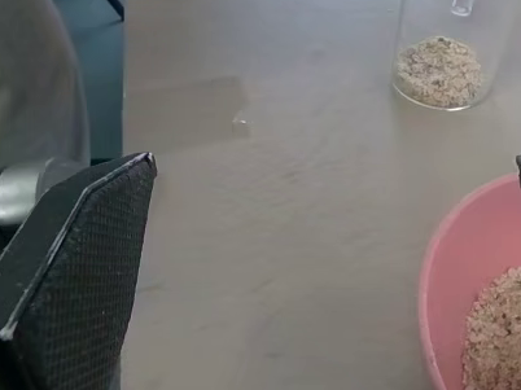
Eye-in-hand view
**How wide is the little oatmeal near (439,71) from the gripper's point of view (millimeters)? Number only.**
52

